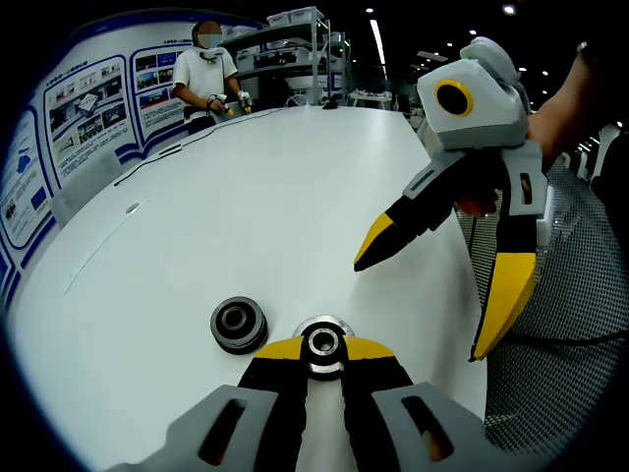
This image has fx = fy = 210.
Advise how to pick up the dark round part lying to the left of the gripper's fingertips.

Close the fingers evenly on opposite sides of its rim and lift it straight up.

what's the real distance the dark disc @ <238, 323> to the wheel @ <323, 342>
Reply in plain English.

Measured in 3D, the distance from the dark disc @ <238, 323> to the wheel @ <323, 342> is 6.3 cm.

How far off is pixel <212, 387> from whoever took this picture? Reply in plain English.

Looking through the camera, pixel <212, 387> is about 10.9 cm away.

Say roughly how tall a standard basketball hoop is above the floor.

A standard basketball hoop is about 3.05 metres (10 feet) above the floor.

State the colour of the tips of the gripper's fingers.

Yellow

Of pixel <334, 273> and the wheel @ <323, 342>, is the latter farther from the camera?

No

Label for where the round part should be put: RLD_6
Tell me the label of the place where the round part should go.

The round part should go to RLD_6.

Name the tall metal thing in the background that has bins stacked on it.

A storage shelf

